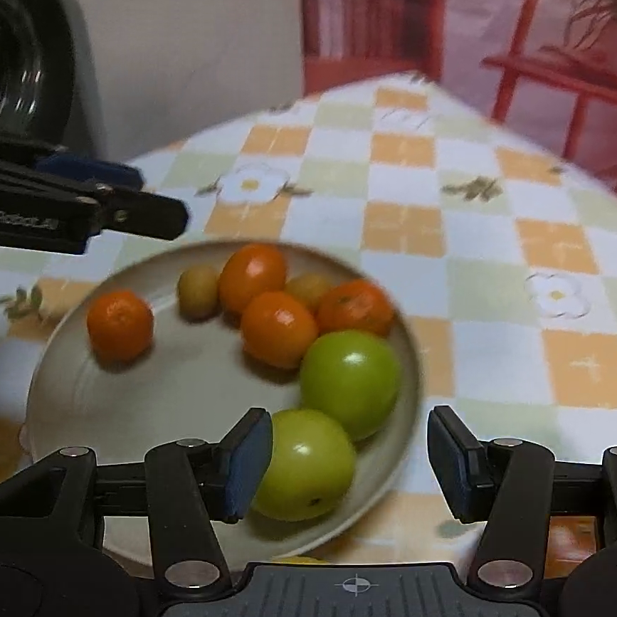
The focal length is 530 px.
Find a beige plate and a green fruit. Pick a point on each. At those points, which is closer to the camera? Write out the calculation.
Beige plate: at (194, 386), depth ≈ 26.4 cm
Green fruit: at (348, 373), depth ≈ 22.1 cm
Depths: 22.1 < 26.4
Answer: green fruit
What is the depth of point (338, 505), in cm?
21.0
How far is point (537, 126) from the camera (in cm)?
79.1
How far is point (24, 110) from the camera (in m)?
0.937
